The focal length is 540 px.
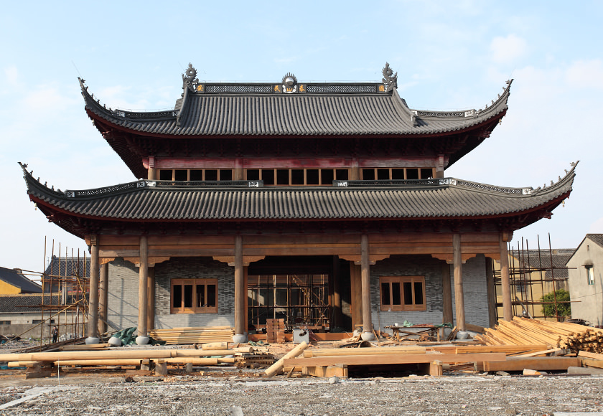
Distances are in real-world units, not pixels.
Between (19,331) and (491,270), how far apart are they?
107ft

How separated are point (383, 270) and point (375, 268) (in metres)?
0.34

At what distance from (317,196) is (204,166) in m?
5.10

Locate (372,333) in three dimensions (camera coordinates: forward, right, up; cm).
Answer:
(1984, 260, -461)

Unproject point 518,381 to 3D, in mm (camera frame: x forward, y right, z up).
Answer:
(11227, 4519, -3608)

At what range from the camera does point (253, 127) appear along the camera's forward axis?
23.5m

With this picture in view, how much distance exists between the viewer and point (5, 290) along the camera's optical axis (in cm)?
5522

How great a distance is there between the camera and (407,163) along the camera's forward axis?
76.2 ft

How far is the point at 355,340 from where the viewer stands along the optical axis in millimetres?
19172

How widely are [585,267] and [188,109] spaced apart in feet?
96.1

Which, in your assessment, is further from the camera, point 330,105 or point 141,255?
point 330,105

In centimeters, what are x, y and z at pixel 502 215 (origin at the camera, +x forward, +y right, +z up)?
(1959, 731, -27)

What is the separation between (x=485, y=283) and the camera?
21.8m

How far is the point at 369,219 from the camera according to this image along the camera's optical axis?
19.7 metres

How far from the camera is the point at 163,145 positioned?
22406 millimetres

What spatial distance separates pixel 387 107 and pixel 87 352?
59.5 ft

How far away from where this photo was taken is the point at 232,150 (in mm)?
22844

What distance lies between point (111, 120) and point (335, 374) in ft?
46.0

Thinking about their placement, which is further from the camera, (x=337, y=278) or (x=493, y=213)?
(x=337, y=278)

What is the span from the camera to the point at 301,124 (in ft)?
78.6

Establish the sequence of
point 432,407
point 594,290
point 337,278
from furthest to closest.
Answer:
point 594,290
point 337,278
point 432,407

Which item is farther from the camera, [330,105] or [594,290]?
[594,290]

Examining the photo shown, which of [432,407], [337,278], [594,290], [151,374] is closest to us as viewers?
[432,407]
